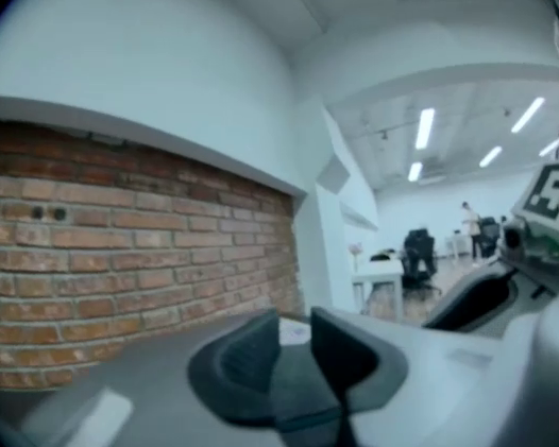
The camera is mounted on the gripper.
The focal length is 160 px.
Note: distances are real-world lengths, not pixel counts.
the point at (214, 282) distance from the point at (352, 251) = 4.4 feet
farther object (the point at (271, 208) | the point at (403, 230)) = The point at (403, 230)
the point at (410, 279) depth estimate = 7.0 feet
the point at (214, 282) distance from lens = 1.8 feet
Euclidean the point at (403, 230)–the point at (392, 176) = 5.8 feet
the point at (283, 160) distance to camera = 2.7 feet
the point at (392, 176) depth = 14.1 feet
